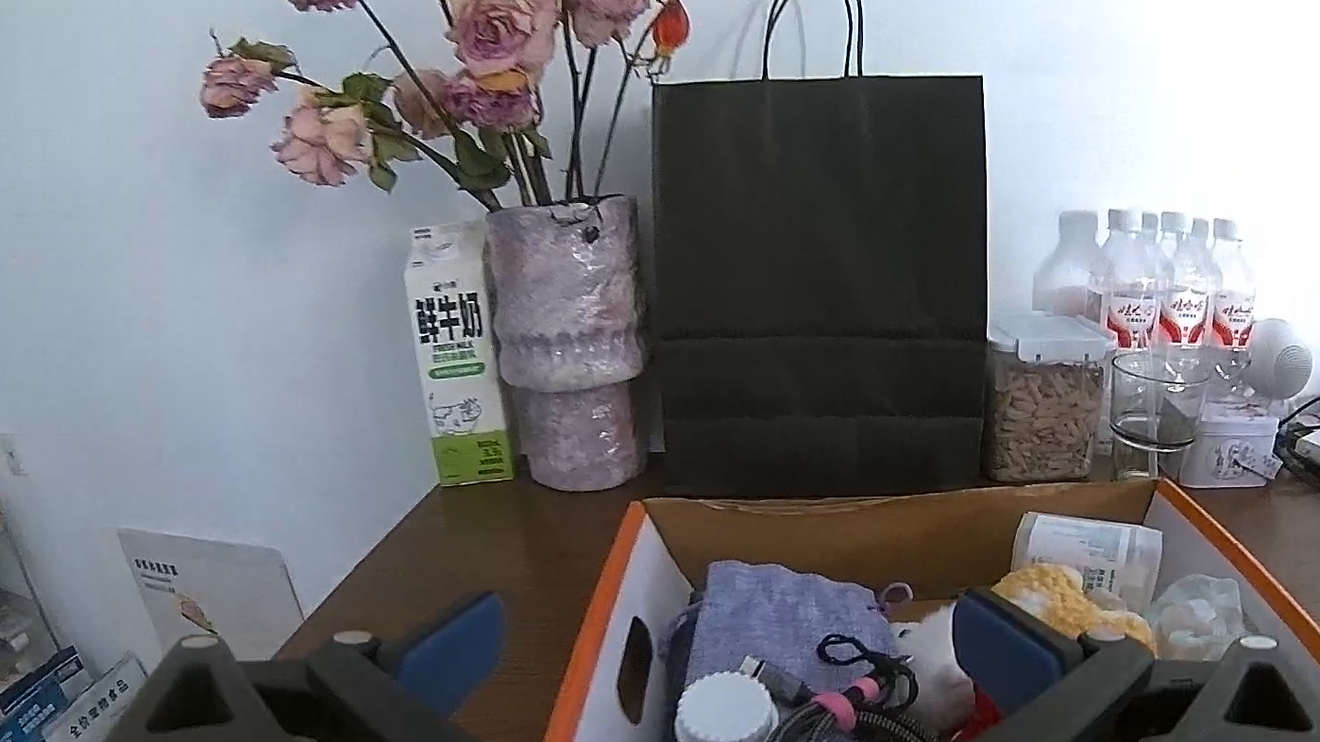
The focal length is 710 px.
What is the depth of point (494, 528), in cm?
53.6
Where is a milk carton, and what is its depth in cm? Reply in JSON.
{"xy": [444, 276], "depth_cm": 55.8}
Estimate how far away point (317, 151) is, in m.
0.400
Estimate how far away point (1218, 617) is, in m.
0.261
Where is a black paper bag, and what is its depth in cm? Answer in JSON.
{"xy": [821, 212], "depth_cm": 50.5}
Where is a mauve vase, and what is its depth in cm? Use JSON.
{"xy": [559, 263], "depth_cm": 51.7}
